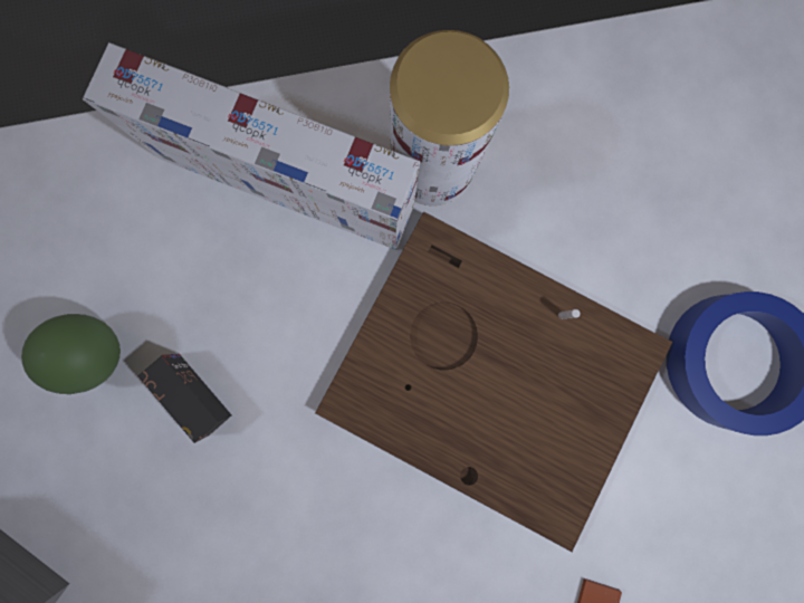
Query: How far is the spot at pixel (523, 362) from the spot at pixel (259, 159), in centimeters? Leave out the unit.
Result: 23.0
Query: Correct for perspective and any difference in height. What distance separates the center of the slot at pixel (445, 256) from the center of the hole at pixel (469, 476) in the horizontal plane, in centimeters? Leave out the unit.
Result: 16.4
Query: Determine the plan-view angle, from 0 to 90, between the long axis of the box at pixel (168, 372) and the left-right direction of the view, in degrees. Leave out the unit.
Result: 48
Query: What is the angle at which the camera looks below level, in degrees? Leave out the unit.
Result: 85
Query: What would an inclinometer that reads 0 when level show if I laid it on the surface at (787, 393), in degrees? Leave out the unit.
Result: 90
